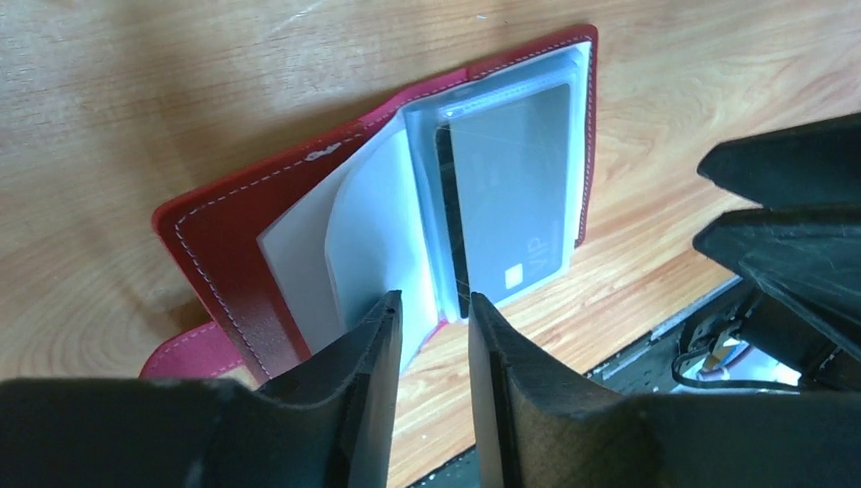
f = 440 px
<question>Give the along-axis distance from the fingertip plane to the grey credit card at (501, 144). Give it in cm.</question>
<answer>About 4.0 centimeters.</answer>
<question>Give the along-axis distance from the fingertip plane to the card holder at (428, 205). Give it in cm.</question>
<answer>About 2.5 centimeters.</answer>
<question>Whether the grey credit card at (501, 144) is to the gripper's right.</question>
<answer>Yep.</answer>
